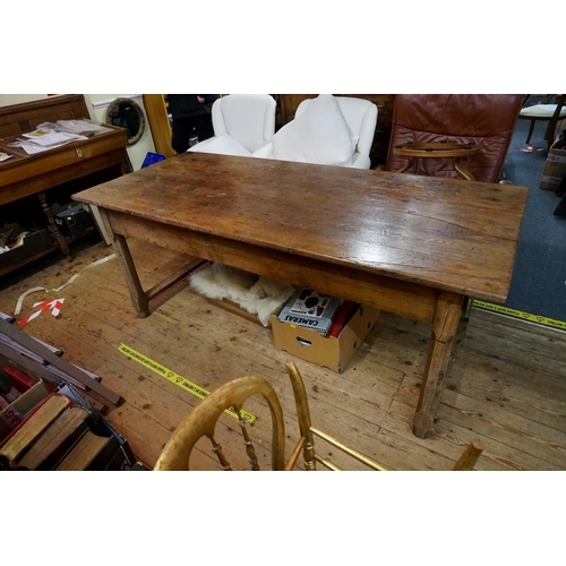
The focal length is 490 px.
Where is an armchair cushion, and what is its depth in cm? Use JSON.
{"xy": [316, 136], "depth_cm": 312.4}
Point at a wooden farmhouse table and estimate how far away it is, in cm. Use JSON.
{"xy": [328, 238], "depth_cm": 181.9}
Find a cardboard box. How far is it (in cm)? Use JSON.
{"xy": [324, 344], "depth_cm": 225.4}
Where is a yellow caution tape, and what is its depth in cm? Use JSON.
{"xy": [177, 379], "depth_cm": 235.9}
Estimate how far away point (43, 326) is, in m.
2.778
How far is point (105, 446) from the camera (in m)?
1.845
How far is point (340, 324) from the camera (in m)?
2.251
